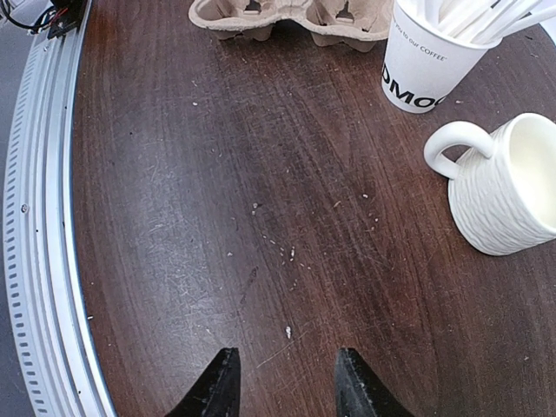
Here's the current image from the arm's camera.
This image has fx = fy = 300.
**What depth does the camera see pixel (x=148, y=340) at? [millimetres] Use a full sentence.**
The distance between the lens and pixel (x=148, y=340) is 215 millimetres.

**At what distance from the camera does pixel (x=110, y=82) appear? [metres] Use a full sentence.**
Looking through the camera, pixel (x=110, y=82) is about 0.287 metres away.

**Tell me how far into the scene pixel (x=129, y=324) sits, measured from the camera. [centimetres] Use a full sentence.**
The camera is separated from pixel (x=129, y=324) by 21.9 centimetres.

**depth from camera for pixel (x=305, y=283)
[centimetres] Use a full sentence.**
The estimated depth of pixel (x=305, y=283) from the camera is 22.1 centimetres.

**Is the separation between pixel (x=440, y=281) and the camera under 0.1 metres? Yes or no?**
No.

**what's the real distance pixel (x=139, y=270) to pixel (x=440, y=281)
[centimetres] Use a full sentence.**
The segment joining pixel (x=139, y=270) and pixel (x=440, y=281) has a length of 25.4 centimetres.

